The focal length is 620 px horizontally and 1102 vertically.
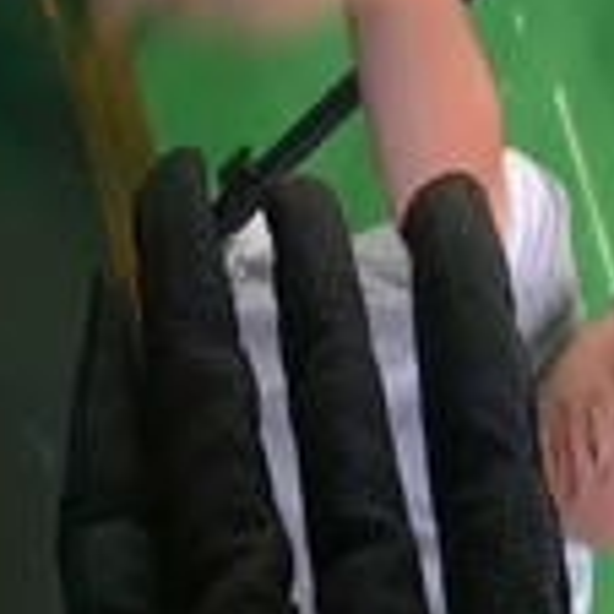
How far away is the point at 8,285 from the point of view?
10.85 inches

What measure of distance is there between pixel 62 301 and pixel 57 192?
0.134 ft

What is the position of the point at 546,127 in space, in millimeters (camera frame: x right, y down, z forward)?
(354, -149, 912)

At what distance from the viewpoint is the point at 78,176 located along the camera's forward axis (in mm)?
354

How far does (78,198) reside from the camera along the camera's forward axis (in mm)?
347

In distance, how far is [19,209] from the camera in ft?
0.975

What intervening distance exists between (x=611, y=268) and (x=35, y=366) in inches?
34.79

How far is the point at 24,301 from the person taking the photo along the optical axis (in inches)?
11.12

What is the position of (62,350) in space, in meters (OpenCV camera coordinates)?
(-0.116, 0.012, 0.295)

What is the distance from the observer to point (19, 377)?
26.4cm

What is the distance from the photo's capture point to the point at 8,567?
22.9 cm

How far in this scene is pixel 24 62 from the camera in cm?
33.8

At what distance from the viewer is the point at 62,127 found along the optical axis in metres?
0.353

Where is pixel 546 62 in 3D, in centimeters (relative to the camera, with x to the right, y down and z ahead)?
(34.7, -19.8, 89.7)
